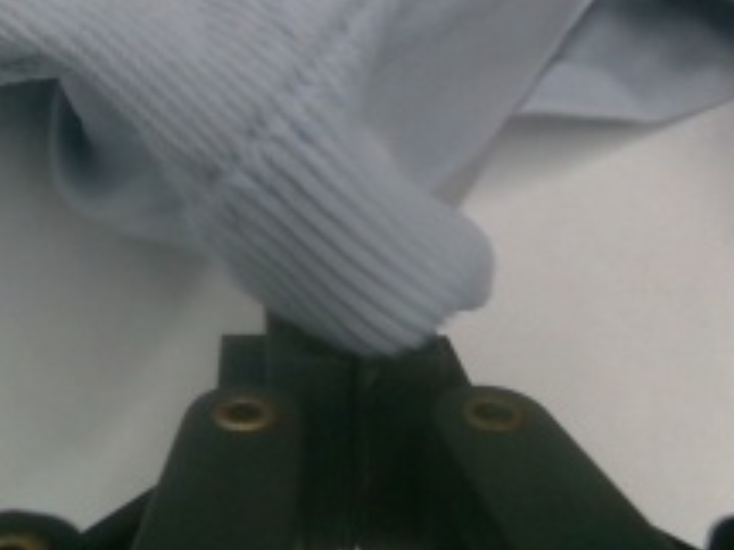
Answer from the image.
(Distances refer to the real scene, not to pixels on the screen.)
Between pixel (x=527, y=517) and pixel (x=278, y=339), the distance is 1.3 inches.
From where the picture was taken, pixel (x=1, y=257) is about 5.1 inches away.
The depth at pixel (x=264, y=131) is 2.8 inches.
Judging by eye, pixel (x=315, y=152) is 2.8 inches from the camera.
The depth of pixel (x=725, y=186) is 9.1 inches.
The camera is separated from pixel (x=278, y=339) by 3.4 inches.
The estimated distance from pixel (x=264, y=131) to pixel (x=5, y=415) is 3.2 inches.
